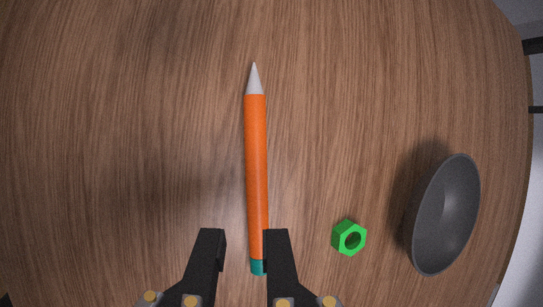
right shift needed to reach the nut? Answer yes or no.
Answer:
yes
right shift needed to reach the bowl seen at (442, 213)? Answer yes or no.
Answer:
yes
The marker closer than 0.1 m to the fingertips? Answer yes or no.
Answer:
yes
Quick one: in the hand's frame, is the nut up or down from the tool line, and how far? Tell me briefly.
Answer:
Estimate: 0.072 m down.
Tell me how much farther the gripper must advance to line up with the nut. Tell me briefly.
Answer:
0.055 m.
